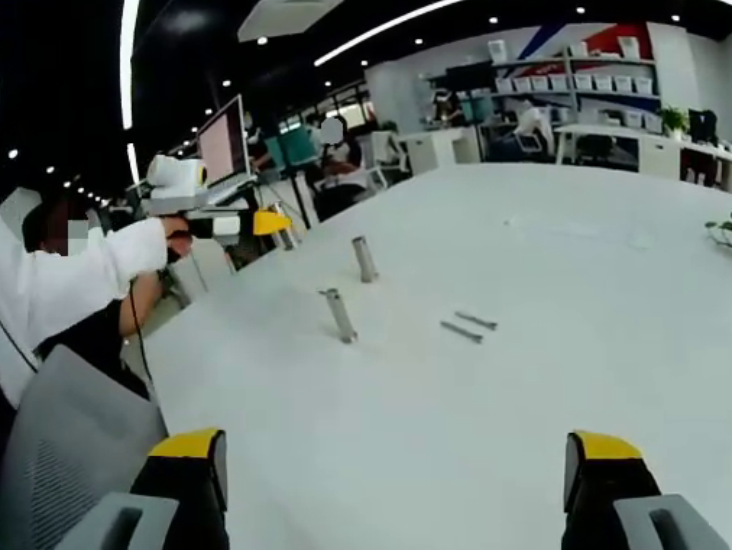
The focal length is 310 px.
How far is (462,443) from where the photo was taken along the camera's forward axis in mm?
187

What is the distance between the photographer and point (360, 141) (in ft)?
9.47

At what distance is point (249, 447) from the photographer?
0.752ft

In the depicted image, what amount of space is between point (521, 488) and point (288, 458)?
179 millimetres

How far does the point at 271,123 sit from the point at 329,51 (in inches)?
140.46

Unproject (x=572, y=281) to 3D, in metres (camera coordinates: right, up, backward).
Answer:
(0.246, -0.003, -0.308)

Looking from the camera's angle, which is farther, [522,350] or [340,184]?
[340,184]

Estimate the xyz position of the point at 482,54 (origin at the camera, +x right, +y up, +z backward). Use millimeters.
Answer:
(1916, 3863, -4004)

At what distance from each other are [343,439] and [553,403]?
0.553ft

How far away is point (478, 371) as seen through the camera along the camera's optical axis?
0.797ft

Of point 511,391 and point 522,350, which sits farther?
point 522,350

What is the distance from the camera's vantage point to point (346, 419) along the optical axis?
238 mm

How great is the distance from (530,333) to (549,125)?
4.41m

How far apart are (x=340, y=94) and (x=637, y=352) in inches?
248.36

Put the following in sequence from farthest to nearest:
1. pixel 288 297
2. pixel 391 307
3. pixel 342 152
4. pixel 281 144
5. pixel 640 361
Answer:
pixel 342 152 > pixel 281 144 > pixel 288 297 > pixel 391 307 > pixel 640 361

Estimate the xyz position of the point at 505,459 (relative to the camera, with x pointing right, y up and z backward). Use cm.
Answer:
(9.4, -12.3, -16.4)

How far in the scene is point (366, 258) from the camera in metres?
0.43

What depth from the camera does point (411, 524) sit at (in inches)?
5.62

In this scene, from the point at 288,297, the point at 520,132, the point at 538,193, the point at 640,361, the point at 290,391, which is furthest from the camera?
the point at 520,132

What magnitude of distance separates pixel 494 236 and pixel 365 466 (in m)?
0.40

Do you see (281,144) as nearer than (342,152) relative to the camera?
Yes

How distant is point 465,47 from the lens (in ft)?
13.49

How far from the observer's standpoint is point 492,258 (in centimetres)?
40.7
